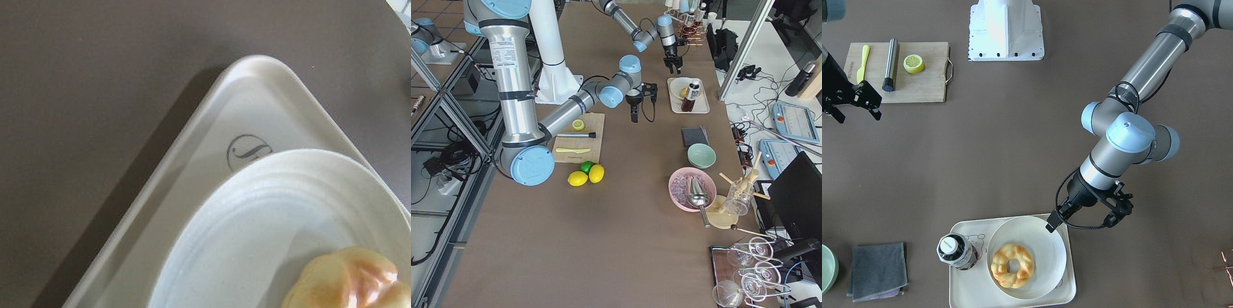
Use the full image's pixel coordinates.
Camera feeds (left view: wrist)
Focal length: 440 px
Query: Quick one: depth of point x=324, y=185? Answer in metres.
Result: Around 0.242 m.
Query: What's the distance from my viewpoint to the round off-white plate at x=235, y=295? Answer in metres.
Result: It's 0.206 m away.
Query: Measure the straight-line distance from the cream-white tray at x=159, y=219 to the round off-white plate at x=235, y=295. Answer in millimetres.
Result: My estimate is 52 mm.
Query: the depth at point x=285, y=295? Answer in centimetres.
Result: 21.9 cm, roughly.
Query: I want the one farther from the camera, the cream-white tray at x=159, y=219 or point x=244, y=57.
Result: Point x=244, y=57, I'd say.
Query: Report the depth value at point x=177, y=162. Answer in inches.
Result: Roughly 8.4 in.
